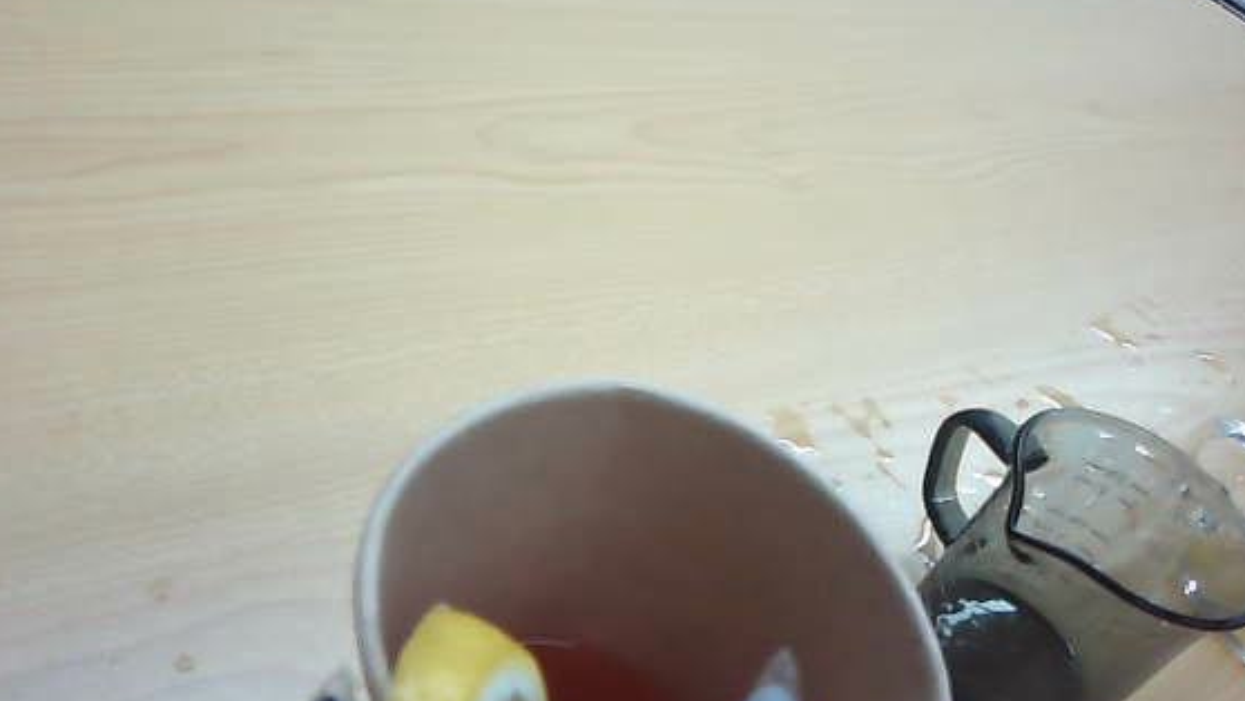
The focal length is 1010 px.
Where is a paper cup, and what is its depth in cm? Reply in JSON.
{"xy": [614, 519], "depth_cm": 16.3}
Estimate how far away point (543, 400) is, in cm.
14.6
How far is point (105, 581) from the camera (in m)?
0.204
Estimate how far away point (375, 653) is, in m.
0.110
